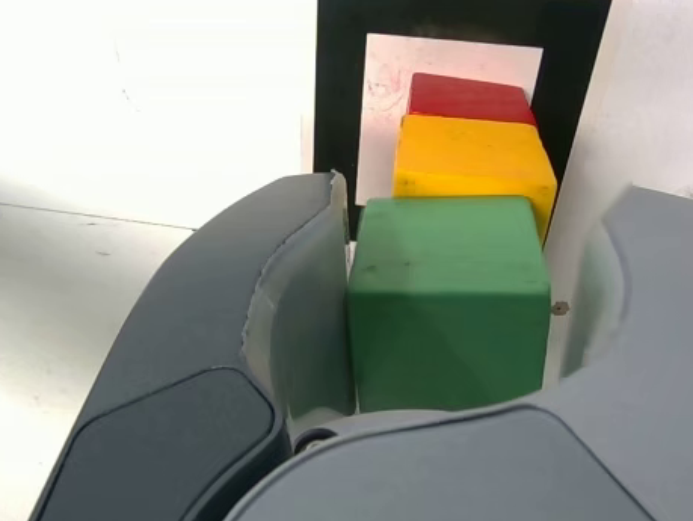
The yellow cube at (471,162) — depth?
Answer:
It's about 5.9 inches away.
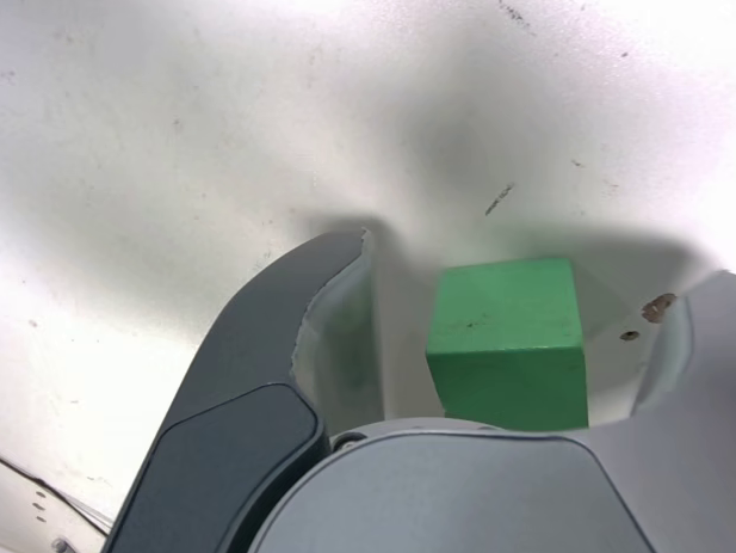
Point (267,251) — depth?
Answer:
It's about 6.7 inches away.
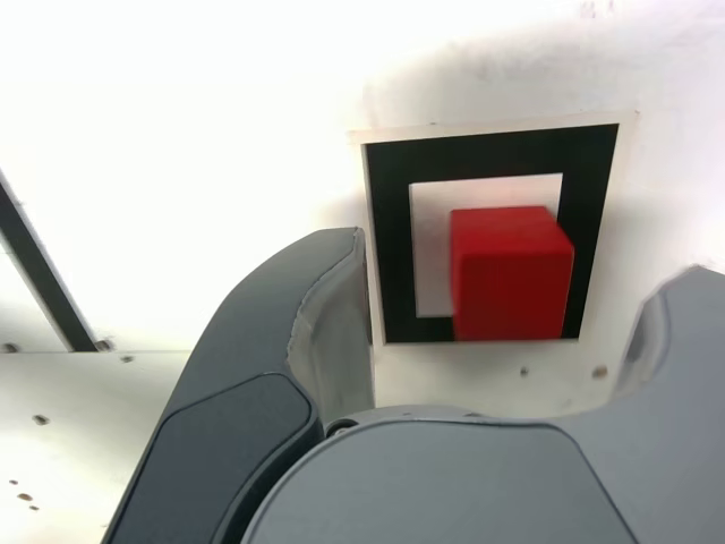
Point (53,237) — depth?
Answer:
It's about 8.7 inches away.
